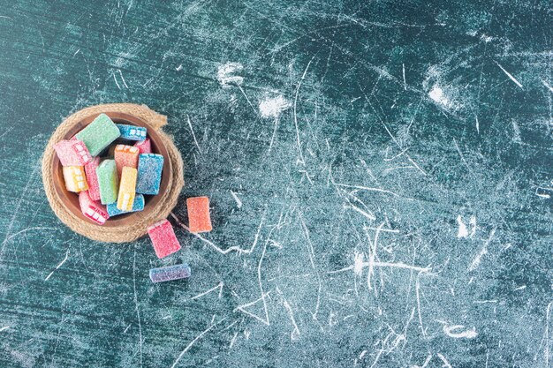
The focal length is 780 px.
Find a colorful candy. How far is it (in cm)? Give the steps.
Pixel: (99, 134)
Edge pixels: (85, 144), (113, 123)
Size in pixels = √((113 − 85)² + (144 − 123)²) = 35 px
Real size ≈ 2.8 cm
Depth = focal length × real size / size in pixels = 780 × 2.8 / 35 = 62.4 cm
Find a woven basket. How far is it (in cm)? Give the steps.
Pixel: (152, 202)
Edge pixels: (62, 221), (166, 123)
Size in pixels = √((166 − 62)² + (221 − 123)²) = 143 px
Real size ≈ 11.7 cm
Depth = focal length × real size / size in pixels = 780 × 11.7 / 143 = 63.8 cm
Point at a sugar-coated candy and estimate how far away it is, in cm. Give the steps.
Pixel: (93, 178)
Edge pixels: (94, 157), (94, 199)
Size in pixels = 199 − 157 = 42 px
Real size ≈ 3.4 cm
Depth = focal length × real size / size in pixels = 780 × 3.4 / 42 = 63.1 cm
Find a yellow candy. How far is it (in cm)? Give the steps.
Pixel: (127, 189)
Edge pixels: (124, 210), (130, 168)
Size in pixels = √((130 − 124)² + (210 − 168)²) = 42 px
Real size ≈ 3.3 cm
Depth = focal length × real size / size in pixels = 780 × 3.3 / 42 = 61.3 cm
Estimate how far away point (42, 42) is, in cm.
69.8
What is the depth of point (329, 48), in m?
0.72
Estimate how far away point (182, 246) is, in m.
0.70
